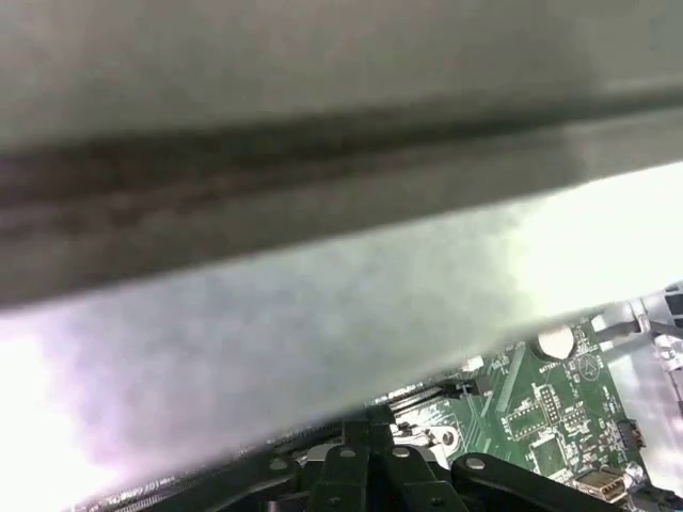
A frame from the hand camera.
The distance between the camera and the point at (610,363) comes out to 22.8 cm.
Measured from the camera, the closer of the point at (481,433) and the point at (649,309) is the point at (481,433).
The z-distance from the camera to the point at (552,369) is 19.9 cm.
The point at (638,402) is at a depth of 22.6 cm.
The point at (513,444) appears at a camera distance of 18.4 cm.
Measured from the camera, the point at (603,456) is 19.7 cm away.
Straight-line distance, the point at (481,433) to the point at (513,444): 1.7 cm.
The 3D distance between the point at (649,309) and the point at (603,456) comes to 9.8 cm.
